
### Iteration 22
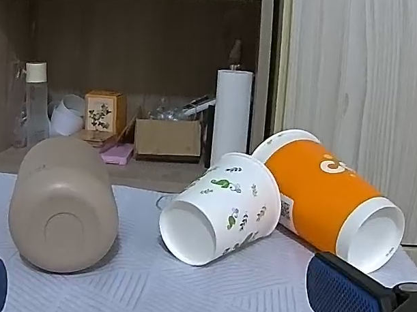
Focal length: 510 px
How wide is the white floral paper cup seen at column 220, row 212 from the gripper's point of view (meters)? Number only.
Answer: 0.062

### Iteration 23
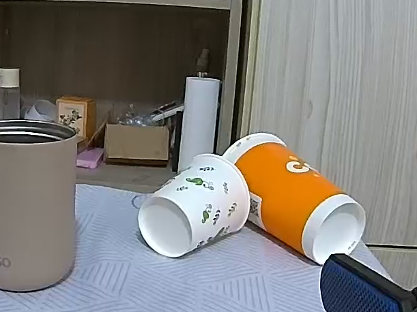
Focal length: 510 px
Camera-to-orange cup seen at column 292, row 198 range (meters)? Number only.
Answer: 0.414
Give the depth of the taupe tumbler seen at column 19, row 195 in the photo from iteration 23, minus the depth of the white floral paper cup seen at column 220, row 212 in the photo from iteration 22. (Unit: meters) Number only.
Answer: -0.053
